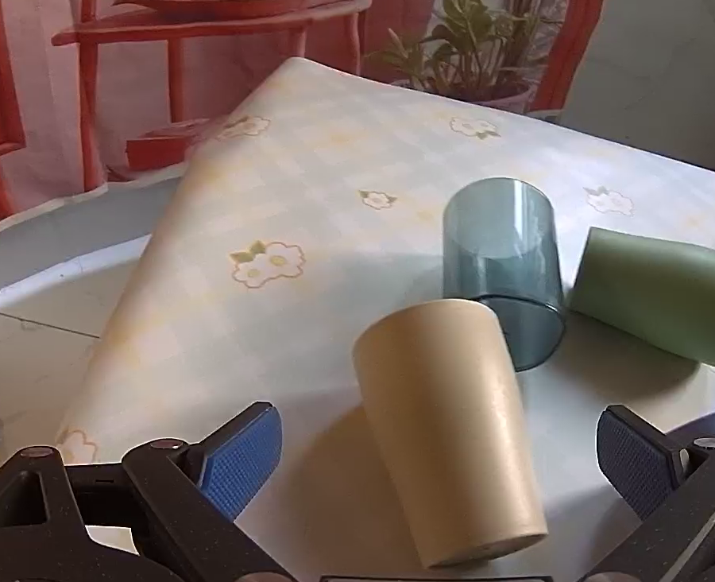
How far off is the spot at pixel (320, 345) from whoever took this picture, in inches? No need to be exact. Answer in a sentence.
In this image, the depth of the spot at pixel (320, 345) is roughly 13 inches.
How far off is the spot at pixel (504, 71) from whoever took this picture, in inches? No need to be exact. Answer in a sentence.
In this image, the depth of the spot at pixel (504, 71) is roughly 40 inches.
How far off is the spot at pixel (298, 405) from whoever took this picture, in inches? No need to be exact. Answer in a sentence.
In this image, the depth of the spot at pixel (298, 405) is roughly 12 inches.
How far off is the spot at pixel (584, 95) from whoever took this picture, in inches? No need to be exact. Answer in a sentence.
In this image, the depth of the spot at pixel (584, 95) is roughly 55 inches.
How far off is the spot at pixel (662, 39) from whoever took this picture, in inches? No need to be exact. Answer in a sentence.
In this image, the depth of the spot at pixel (662, 39) is roughly 49 inches.
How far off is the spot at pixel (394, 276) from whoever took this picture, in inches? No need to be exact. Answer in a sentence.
In this image, the depth of the spot at pixel (394, 276) is roughly 14 inches.
